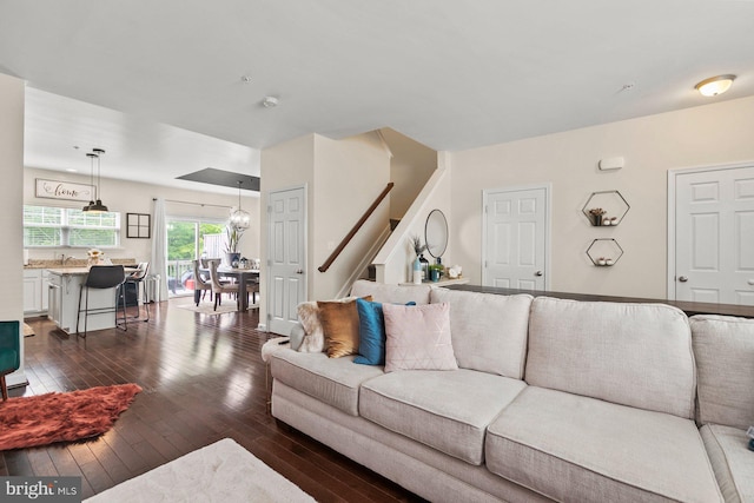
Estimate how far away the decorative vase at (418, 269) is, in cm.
417.6
